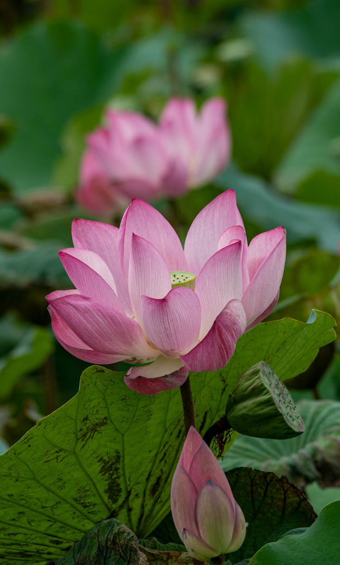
> Length of the lotus bud located at (205, 503) in centimetres? Number only.
10.6
> How far is the lotus bud located at (205, 503) to the lotus seed pod located at (263, 406) in centimetres? Number only.
9.1
> What's your best estimate of how long the pink petal located at (102, 327) is in centimetres? Number only.
9.6
